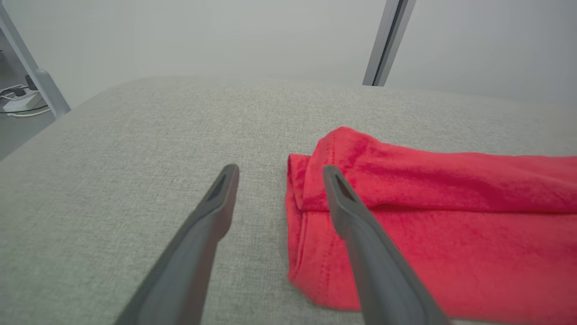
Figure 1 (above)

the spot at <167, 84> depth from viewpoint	33.1 cm
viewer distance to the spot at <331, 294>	11.3 cm
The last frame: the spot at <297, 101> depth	28.6 cm
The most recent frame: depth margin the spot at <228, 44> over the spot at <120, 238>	44.3 cm
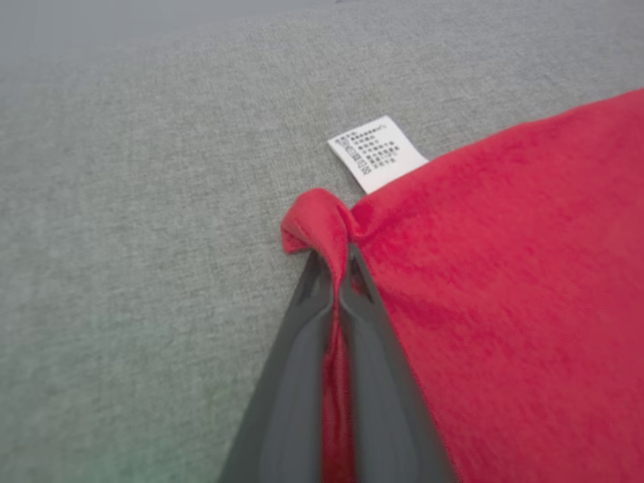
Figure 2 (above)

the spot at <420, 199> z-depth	11.1 cm
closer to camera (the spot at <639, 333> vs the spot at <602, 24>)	the spot at <639, 333>
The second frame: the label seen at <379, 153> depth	11.8 cm
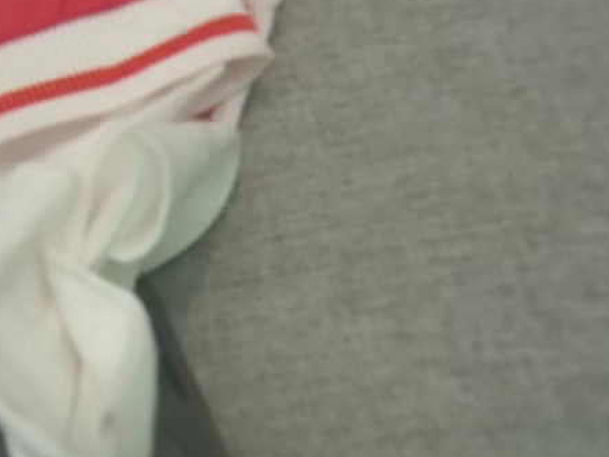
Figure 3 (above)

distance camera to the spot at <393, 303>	9.0 cm
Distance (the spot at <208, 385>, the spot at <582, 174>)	5.6 cm
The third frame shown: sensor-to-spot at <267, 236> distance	9.5 cm
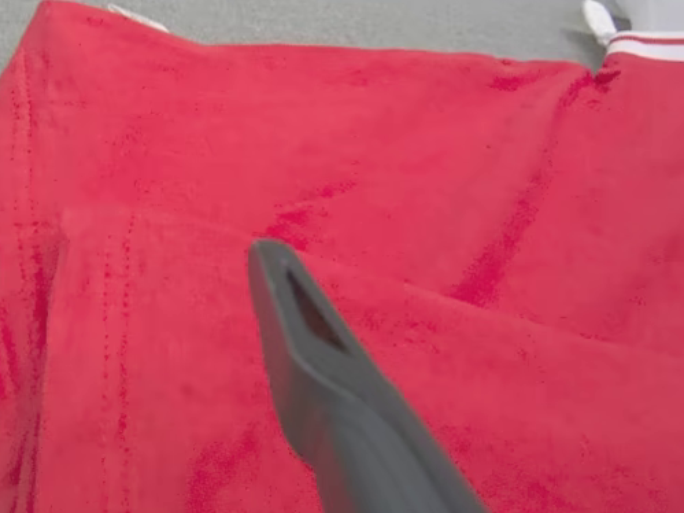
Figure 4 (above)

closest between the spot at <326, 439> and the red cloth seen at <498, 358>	the spot at <326, 439>
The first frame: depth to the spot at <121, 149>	20.2 cm
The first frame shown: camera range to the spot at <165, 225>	14.5 cm
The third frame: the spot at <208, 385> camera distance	8.4 cm
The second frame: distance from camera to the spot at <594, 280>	9.4 cm
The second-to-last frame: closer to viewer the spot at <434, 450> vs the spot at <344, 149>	the spot at <434, 450>
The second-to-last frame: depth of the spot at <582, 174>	10.1 cm
